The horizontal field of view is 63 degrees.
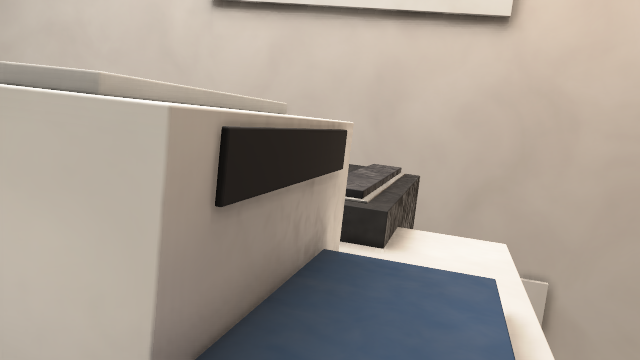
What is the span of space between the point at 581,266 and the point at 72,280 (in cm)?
181.6

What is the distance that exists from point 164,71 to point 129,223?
1.961 meters

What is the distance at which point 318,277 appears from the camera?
51.6 cm

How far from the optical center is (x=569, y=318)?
5.881 ft

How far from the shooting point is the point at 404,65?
6.103ft

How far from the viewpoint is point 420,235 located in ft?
3.123

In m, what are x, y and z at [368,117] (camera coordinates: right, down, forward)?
(0.177, -0.228, 1.909)

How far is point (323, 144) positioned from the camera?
0.544m

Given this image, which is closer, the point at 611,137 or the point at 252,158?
the point at 252,158

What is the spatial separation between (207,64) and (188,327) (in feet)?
6.098

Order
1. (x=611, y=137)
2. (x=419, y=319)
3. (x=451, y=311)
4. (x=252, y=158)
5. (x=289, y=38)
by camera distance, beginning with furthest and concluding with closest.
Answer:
(x=289, y=38), (x=611, y=137), (x=451, y=311), (x=419, y=319), (x=252, y=158)

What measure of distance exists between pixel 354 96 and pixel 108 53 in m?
1.050

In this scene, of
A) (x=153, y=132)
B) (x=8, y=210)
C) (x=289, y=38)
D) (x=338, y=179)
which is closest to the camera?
(x=153, y=132)

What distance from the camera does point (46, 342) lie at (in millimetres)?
290

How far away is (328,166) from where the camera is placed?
1.900 ft

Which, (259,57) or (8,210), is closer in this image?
(8,210)

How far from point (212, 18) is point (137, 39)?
0.339 meters

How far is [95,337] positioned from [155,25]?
2017 millimetres

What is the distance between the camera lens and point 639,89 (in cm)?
167.9

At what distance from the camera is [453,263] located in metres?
0.776

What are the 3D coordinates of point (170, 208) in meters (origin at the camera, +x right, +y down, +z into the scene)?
(-0.078, 0.015, 0.272)

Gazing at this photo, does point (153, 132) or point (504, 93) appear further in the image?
point (504, 93)

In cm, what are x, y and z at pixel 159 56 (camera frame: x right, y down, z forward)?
(-64.4, -49.5, 210.2)
